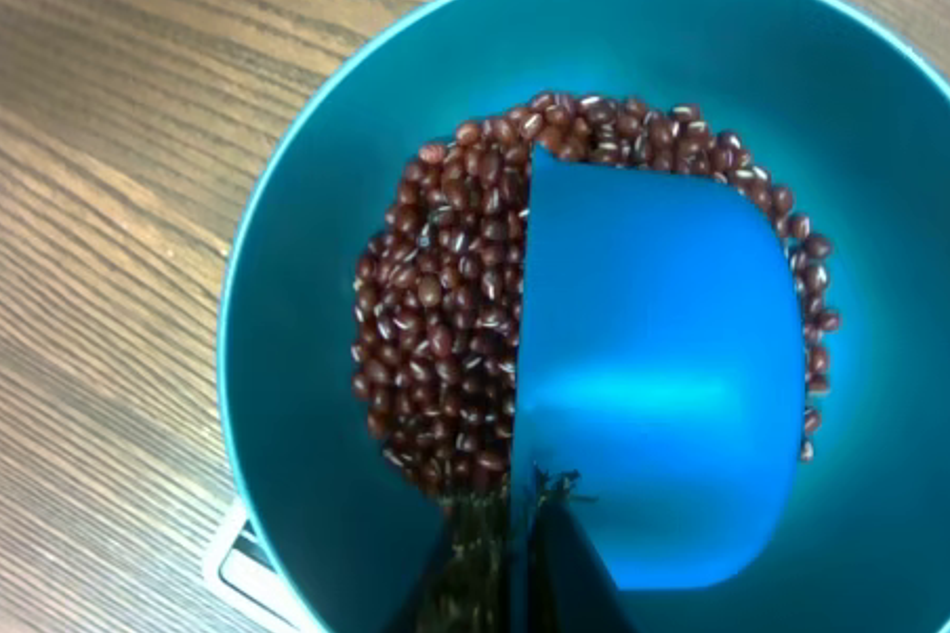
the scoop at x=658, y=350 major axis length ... 7.3 centimeters
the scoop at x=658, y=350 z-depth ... 10.2 centimeters
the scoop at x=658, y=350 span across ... 4.5 centimeters
